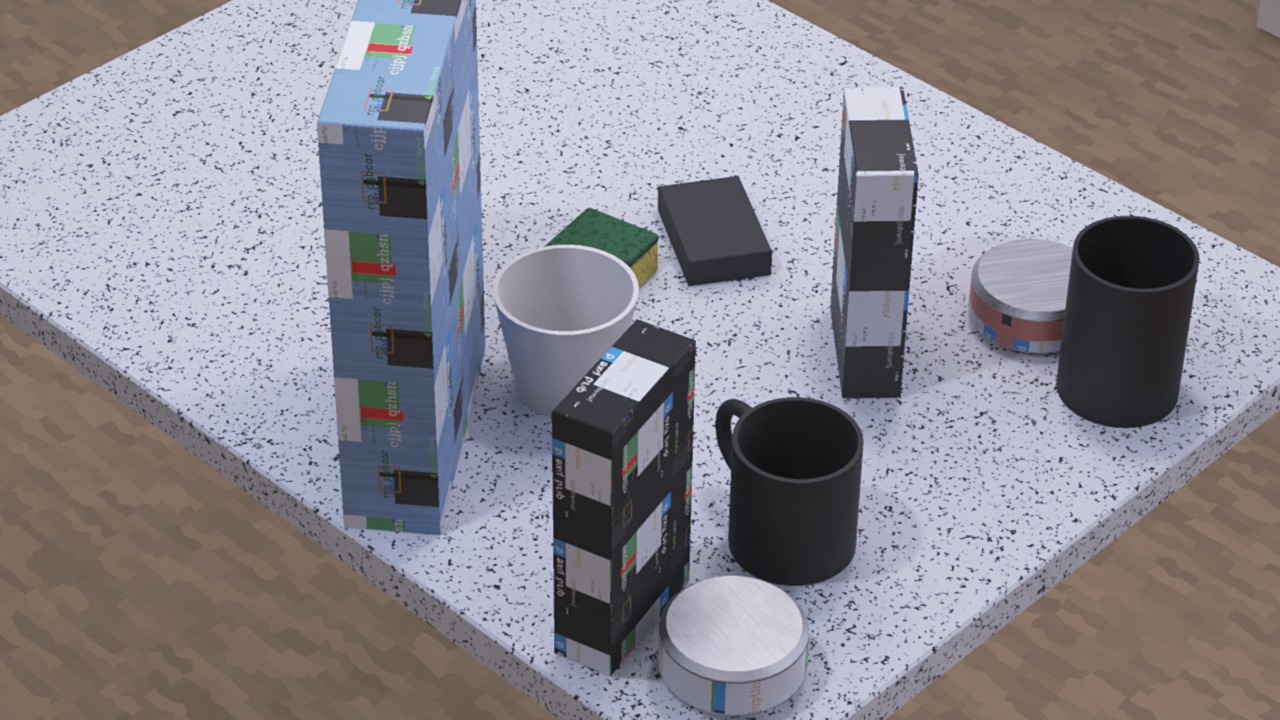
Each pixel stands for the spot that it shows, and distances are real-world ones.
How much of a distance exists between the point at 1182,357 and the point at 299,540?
1267 millimetres

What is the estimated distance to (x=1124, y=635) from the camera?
291.7 cm

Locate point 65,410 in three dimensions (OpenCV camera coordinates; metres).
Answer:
(-0.579, 0.051, 3.152)

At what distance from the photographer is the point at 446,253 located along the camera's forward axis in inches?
70.90

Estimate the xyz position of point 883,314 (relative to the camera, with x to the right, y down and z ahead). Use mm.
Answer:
(150, -28, 1929)

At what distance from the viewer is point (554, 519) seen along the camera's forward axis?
172.6 centimetres

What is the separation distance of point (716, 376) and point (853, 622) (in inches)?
9.28

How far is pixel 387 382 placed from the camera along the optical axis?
70.77 inches

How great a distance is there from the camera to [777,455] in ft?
6.135

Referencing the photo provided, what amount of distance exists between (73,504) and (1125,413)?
1395 mm

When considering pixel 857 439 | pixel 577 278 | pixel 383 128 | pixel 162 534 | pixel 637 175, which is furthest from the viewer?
pixel 162 534

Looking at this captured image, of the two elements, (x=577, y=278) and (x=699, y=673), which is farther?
(x=577, y=278)

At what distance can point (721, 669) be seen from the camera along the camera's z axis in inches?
68.31

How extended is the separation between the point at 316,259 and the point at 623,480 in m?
0.452

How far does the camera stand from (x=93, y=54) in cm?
364.9

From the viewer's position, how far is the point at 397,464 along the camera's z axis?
6.026 feet

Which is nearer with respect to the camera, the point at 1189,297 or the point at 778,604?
the point at 778,604
